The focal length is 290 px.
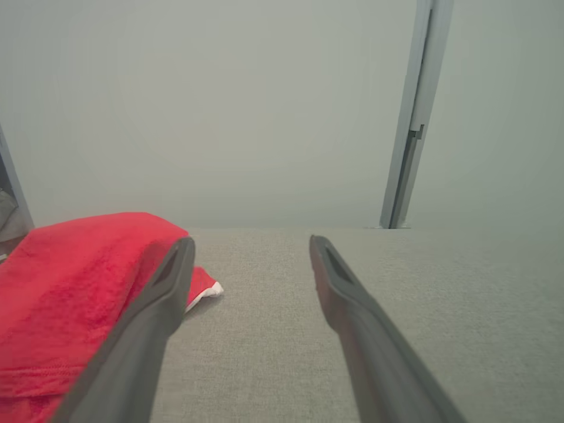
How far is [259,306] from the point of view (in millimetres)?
291

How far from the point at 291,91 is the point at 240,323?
21.12 inches

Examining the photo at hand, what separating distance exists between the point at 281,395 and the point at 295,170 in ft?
1.850

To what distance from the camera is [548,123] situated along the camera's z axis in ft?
2.332

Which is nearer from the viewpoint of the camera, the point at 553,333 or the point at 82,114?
the point at 553,333

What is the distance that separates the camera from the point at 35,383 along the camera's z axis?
16.7cm

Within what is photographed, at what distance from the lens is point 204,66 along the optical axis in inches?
24.14

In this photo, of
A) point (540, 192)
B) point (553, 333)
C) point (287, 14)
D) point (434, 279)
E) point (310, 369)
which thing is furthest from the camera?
point (540, 192)

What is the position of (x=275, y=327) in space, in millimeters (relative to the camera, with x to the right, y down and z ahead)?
(-6, 109, 266)

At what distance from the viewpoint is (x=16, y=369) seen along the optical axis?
0.163m

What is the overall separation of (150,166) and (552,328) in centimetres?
73.7

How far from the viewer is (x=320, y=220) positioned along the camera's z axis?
2.546ft

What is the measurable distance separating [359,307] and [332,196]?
27.24 inches

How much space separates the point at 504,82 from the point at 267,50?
1.744ft

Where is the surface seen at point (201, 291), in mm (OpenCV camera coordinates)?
(-79, 79, 274)

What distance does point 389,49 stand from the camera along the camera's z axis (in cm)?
64.0

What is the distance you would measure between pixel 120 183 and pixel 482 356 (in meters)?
0.748

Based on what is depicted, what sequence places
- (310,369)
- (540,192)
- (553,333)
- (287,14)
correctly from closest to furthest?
(310,369)
(553,333)
(287,14)
(540,192)

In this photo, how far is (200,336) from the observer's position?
0.827 feet

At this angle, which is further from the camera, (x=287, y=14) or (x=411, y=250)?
(x=287, y=14)

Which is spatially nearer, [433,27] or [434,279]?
[434,279]

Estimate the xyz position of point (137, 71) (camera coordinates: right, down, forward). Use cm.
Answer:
(-31.0, -30.2, 60.2)

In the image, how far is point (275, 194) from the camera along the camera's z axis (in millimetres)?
737
